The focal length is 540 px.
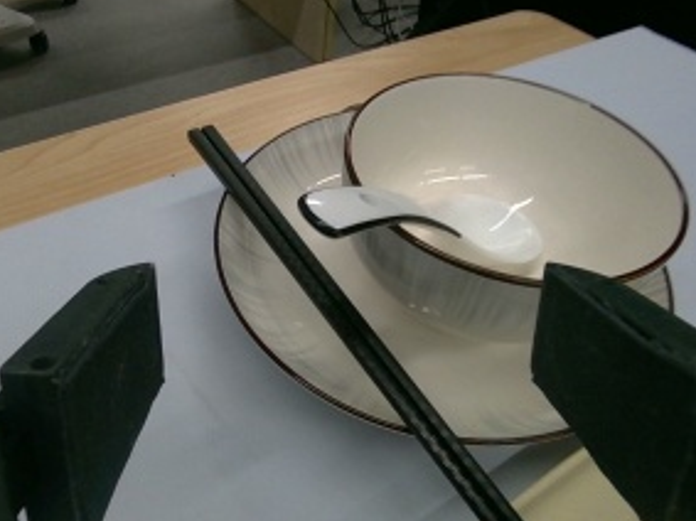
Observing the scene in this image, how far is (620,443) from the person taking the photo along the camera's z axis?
0.267 feet

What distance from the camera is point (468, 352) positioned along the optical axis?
21.4 cm

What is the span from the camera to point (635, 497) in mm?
79

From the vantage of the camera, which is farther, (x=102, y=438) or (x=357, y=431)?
(x=357, y=431)

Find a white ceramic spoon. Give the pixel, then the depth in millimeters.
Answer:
[411, 217], 161 millimeters

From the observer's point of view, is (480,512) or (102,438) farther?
(480,512)

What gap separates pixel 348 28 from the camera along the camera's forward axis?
65.63 inches

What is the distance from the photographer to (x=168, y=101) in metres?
1.394

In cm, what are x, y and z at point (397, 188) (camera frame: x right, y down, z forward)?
(1.9, -2.9, 22.0)

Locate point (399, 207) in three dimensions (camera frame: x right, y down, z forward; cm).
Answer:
(1.5, -1.5, 15.9)

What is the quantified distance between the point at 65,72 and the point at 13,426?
1677 millimetres

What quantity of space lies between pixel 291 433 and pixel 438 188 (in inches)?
4.68

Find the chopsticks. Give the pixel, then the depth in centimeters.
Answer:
(350, 332), 17.7 centimeters

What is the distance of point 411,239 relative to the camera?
0.159 metres

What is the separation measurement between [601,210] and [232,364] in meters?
0.155

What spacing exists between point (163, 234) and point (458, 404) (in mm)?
152

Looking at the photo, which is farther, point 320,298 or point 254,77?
point 254,77

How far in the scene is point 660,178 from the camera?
0.653 feet

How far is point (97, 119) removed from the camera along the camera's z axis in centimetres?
131.5
